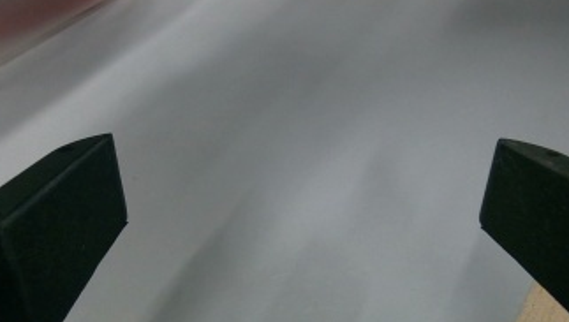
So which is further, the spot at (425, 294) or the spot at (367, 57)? The spot at (367, 57)
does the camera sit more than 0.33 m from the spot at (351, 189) No
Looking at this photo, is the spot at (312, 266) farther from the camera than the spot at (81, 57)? No
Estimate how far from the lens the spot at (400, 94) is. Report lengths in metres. 0.169 m
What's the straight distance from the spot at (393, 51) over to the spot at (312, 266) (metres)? 0.110 m
